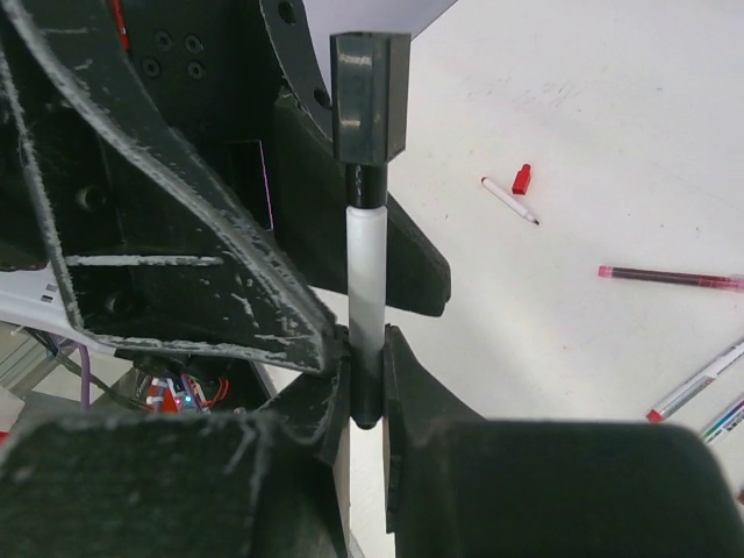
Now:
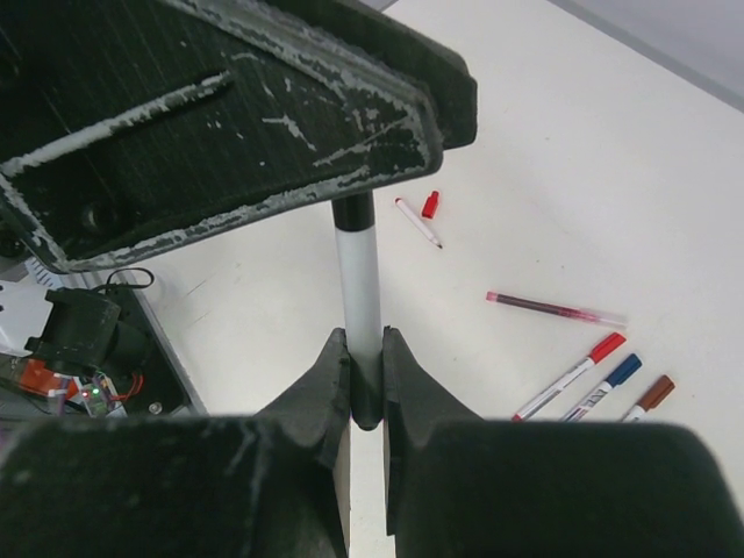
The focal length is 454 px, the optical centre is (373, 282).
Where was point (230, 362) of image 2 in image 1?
hidden
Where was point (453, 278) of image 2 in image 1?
[556, 255]
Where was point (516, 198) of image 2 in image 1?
[626, 158]
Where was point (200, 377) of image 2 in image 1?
[283, 380]
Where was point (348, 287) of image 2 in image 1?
moved
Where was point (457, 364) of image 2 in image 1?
[568, 353]
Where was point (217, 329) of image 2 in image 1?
hidden
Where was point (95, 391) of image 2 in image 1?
[188, 398]
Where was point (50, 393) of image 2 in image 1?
[148, 400]
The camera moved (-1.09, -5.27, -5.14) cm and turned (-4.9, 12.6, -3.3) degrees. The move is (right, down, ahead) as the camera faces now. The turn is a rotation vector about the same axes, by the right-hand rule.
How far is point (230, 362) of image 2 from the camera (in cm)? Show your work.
Match in image 1: hidden, so can't triangulate
Depth by eye ≈ 53.1 cm
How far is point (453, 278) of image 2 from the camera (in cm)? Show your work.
Match in image 1: (556, 255)
Lens distortion: small
Corrected for the turn = (556, 255) rotated by (4.9, -12.6, 3.3) degrees = (451, 226)
Parallax in y = 226 − 278 = -52 px
Pixels from centre = 226 − 282 = -56 px
Depth = (focal length × move down − pixels from centre × move ahead) ÷ parallax = (454 × (-5.27) − (-56) × (-5.14)) ÷ (-52) = (-2392.58 − 287.84) ÷ (-52) = -2680.42 ÷ (-52) = 51.5 cm
